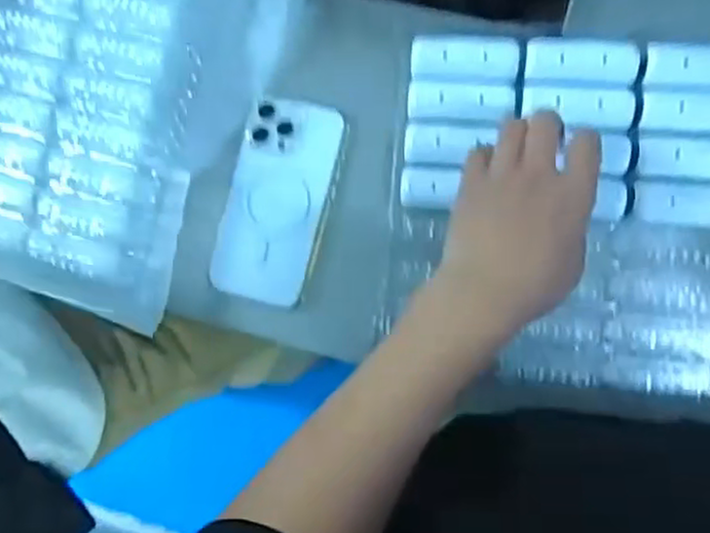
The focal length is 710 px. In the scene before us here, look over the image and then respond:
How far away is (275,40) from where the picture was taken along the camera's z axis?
0.57 m

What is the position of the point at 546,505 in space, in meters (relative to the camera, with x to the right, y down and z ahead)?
(0.150, 0.187, 0.562)

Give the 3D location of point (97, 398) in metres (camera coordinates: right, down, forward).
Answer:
(-0.214, 0.109, 0.582)

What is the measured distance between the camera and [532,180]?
0.44 m

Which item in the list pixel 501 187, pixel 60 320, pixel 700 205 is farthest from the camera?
pixel 60 320

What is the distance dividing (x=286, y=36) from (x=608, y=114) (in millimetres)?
253

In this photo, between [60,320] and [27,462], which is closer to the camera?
[27,462]

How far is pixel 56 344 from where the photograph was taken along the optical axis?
57.5 cm

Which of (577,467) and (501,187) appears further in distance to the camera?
(577,467)

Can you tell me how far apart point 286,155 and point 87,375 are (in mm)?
244

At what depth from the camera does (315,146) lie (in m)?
0.57

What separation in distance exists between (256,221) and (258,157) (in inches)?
2.04

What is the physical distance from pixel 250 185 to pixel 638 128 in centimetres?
29.4

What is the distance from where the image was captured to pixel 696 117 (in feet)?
1.65

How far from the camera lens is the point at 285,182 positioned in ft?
1.89

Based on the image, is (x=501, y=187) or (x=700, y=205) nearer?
(x=501, y=187)

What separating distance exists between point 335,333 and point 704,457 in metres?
0.29

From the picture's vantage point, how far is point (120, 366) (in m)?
0.65

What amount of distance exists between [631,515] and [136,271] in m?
0.42

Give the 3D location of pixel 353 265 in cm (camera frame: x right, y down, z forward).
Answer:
(-0.2, -0.1, 57.7)

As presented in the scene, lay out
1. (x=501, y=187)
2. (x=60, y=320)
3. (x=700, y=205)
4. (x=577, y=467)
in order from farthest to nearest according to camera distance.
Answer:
(x=60, y=320) → (x=577, y=467) → (x=700, y=205) → (x=501, y=187)

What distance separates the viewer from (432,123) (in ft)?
1.72

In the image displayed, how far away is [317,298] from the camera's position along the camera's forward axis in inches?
22.91
